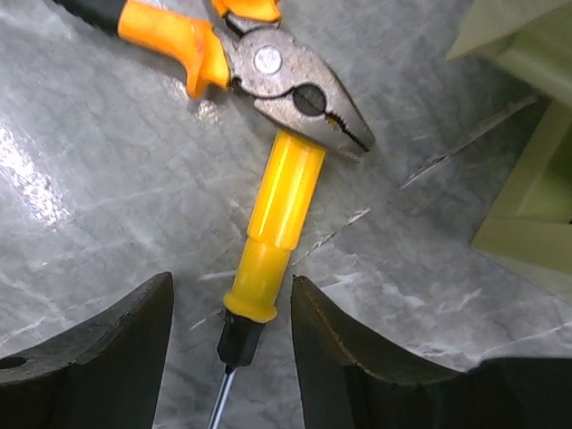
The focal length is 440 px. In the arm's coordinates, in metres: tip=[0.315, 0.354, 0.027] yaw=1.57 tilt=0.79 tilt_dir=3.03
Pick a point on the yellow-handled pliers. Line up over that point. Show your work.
Yellow-handled pliers: pixel (292, 86)
Where the gripper would land: (229, 286)
Offset right in the picture ≈ 0.018 m
Offset up in the picture ≈ 0.064 m
Picture right, in the arm's axes = (cos(yaw), sin(yaw)) = (cos(1.57), sin(1.57)) = (0.001, 1.000)
Picture up, in the arm's axes = (-sin(yaw), cos(yaw)) = (-1.000, 0.001)
Move = offset right × picture right + offset up × picture up = 0.018 × (0.001, 1.000) + 0.064 × (-1.000, 0.001) = (-0.064, 0.018) m
Goal = tip + move = (0.315, 0.354) + (-0.064, 0.018) = (0.251, 0.372) m
Distance to move = √((-0.064)² + 0.018²) = 0.066 m
Lined up before moving (within 0.02 m)? 0.066 ≥ 0.02, so no
